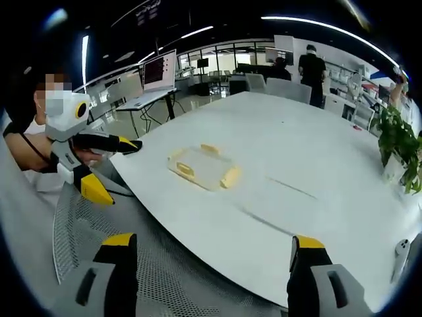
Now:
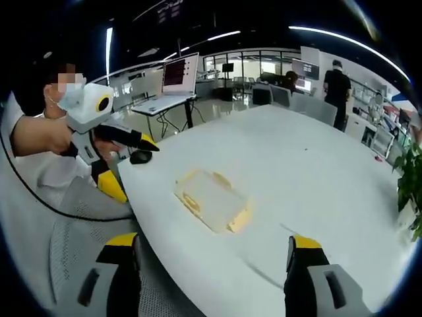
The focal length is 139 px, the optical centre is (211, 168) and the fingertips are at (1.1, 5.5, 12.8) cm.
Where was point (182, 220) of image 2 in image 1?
[178, 187]
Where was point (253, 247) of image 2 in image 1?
[247, 198]
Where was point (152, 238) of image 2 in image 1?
[153, 208]
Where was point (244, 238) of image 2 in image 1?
[237, 192]
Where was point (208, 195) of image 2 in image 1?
[199, 163]
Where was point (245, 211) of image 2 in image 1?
[234, 169]
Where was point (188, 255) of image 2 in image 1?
[189, 214]
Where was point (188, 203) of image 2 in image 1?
[182, 171]
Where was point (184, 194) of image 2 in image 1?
[177, 164]
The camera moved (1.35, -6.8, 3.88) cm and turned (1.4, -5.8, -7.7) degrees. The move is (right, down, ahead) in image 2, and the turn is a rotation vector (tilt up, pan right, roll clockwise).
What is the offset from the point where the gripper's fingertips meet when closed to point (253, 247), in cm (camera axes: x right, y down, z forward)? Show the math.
Match in image 1: (247, 198)
Lens distortion: too large to triangulate
Estimated depth: about 21.7 cm
Right of the camera: about 7.6 cm
Down from the camera: about 14.4 cm
From the fingertips = (right, down, depth) - fingertips = (7.6, 14.4, 21.7) - (1.1, 5.5, 12.8) = (6.5, 8.9, 8.9) cm
Between the fingers? no
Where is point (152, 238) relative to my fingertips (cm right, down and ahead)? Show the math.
Match in image 1: (153, 208)
Lens distortion: too large to triangulate
Estimated depth: about 24.2 cm
Right of the camera: about -12.1 cm
Down from the camera: about 14.1 cm
From the fingertips = (right, down, depth) - fingertips = (-12.1, 14.1, 24.2) - (1.1, 5.5, 12.8) = (-13.2, 8.6, 11.4) cm
Between the fingers? no
